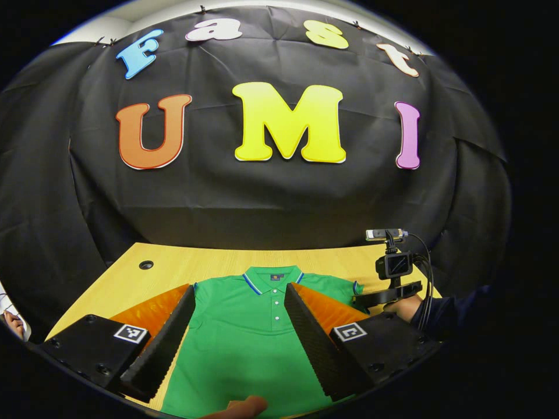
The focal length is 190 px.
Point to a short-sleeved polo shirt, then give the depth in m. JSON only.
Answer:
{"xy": [245, 326], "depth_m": 0.310}

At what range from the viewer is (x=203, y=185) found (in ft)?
1.71

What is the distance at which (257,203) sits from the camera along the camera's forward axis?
55.5 centimetres

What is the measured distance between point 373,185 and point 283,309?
502 millimetres

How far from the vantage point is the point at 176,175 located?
49.8 cm

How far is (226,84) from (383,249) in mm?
858

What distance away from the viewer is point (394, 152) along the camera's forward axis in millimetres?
532

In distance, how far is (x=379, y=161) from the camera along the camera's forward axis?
1.763 ft

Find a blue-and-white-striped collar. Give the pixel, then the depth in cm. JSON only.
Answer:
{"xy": [272, 278], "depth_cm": 48.3}

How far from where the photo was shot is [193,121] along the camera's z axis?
460mm

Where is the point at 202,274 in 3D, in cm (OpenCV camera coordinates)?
(-21.4, 21.4, 46.5)

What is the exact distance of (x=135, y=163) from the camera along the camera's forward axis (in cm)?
45.7

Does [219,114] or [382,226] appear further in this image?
[382,226]

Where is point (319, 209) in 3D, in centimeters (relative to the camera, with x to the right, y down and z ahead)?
(12.9, 0.1, 58.3)

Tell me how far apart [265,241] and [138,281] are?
1.414 feet

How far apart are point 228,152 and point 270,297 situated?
464 millimetres

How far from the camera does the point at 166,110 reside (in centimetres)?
43.1
